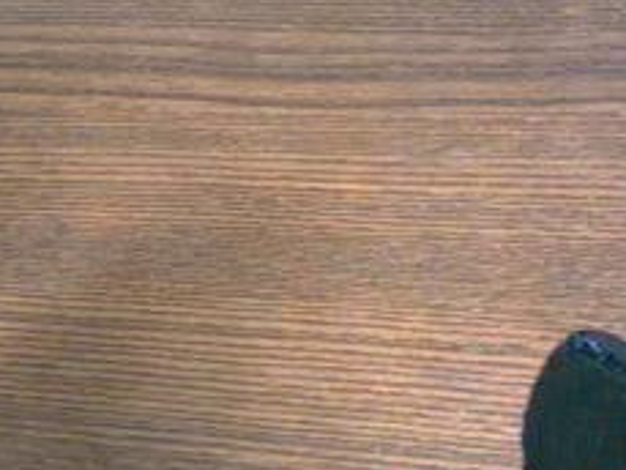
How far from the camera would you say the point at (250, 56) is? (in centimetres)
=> About 30.6 centimetres from the camera.
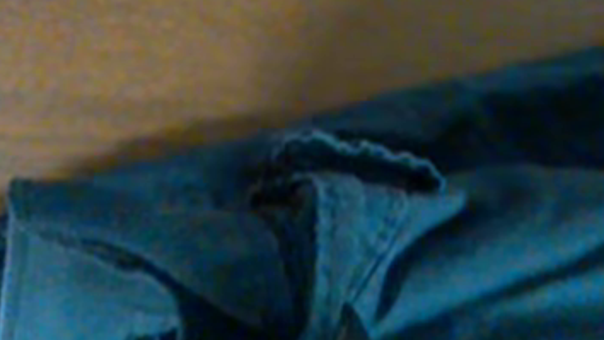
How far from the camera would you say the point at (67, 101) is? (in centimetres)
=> About 23.8 centimetres from the camera.
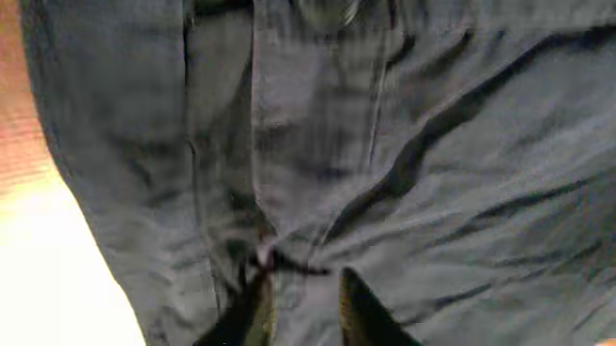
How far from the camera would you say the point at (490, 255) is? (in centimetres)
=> About 17.0 centimetres from the camera.
